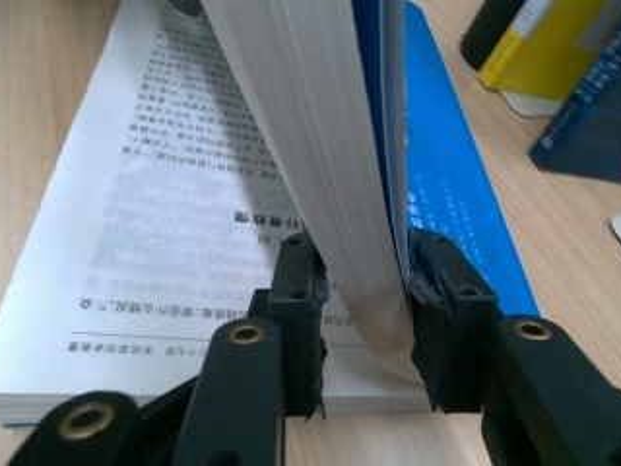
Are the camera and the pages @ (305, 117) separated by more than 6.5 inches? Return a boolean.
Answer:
false
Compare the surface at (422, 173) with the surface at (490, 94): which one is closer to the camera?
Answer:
the surface at (422, 173)
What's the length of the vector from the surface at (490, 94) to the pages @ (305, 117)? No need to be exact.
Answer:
about 10 inches
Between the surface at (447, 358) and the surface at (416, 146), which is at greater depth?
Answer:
the surface at (416, 146)
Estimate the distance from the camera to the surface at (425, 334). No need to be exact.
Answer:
about 3 inches
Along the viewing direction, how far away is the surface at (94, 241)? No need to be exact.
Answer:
about 5 inches
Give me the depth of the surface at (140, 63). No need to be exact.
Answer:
about 7 inches
